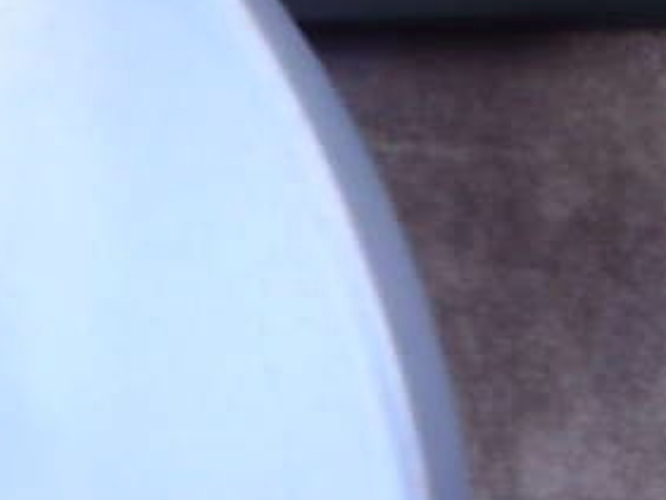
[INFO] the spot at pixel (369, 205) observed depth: 9.6 centimetres
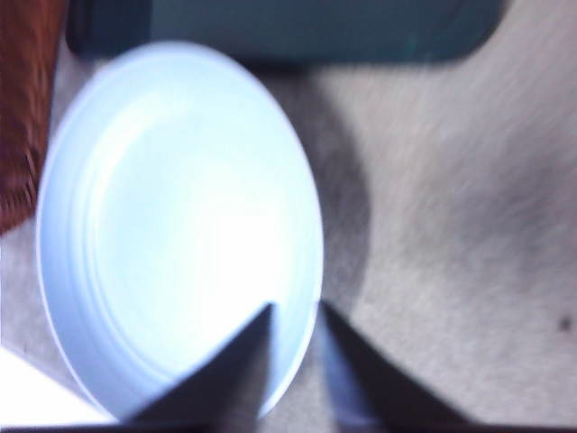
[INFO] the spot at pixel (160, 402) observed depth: 7.1 centimetres
